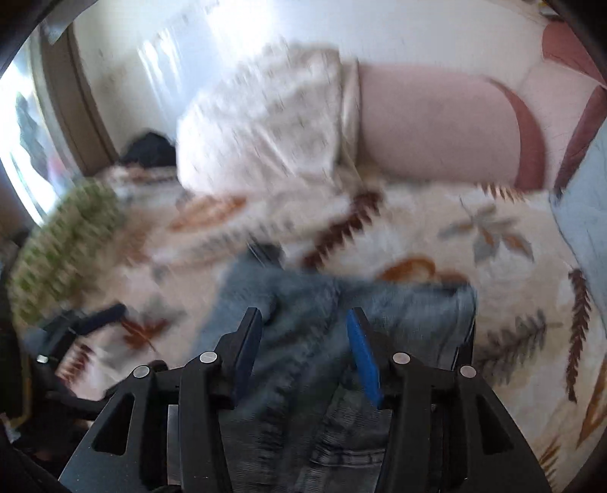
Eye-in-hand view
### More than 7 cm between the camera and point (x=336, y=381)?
yes

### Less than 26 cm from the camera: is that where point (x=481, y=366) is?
yes

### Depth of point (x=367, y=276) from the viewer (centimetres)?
The camera is 25.3 cm from point (x=367, y=276).

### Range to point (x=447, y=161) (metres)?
The depth is 0.339 m.

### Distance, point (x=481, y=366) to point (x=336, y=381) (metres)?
Close to 0.150 m.

